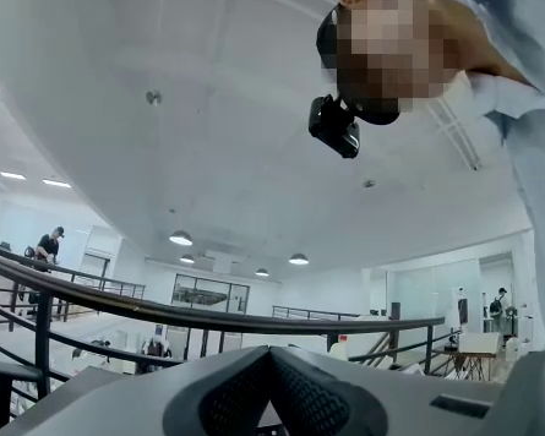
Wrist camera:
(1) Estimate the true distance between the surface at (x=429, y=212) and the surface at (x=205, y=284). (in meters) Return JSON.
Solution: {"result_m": 7.43}
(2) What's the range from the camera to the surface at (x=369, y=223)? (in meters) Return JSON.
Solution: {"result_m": 4.12}
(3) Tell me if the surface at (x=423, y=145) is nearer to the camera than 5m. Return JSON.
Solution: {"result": true}
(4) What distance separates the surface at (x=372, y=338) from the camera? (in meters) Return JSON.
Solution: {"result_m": 2.66}
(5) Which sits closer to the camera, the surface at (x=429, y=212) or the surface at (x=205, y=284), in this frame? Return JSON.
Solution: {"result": "surface at (x=429, y=212)"}
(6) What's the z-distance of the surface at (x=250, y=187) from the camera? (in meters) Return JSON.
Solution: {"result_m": 4.12}
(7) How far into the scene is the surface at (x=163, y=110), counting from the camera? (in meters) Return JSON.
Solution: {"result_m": 2.50}
